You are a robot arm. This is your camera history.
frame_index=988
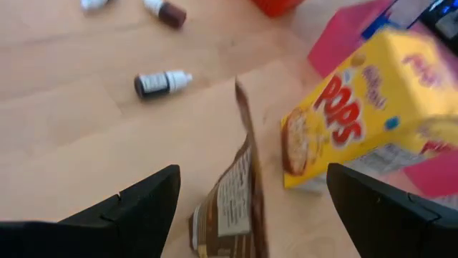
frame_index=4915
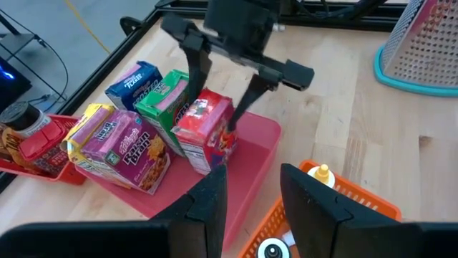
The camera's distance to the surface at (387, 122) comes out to 36.1cm.
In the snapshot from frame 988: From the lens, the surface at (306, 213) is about 20.5cm away.
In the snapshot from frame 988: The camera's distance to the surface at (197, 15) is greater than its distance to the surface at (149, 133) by 8.3cm.
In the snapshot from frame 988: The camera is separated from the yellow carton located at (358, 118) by 14.7cm.
